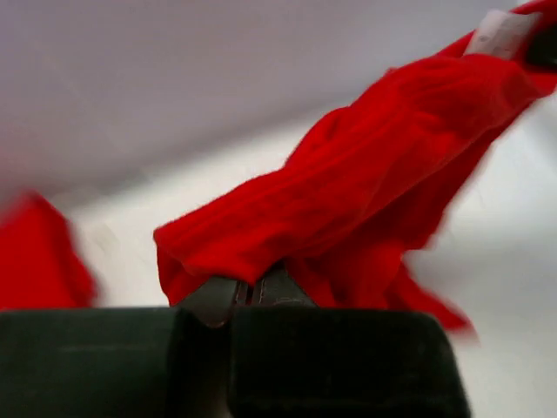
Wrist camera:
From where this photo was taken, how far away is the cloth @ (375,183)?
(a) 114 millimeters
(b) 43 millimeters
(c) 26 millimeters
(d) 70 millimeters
a
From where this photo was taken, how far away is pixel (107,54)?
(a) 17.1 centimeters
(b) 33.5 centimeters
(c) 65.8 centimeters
b
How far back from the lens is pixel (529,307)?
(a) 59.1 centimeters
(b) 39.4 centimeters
b
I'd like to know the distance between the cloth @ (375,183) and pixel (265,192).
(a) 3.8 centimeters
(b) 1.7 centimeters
a
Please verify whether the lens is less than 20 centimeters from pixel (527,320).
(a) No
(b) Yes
a
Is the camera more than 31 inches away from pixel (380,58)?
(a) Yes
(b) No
b
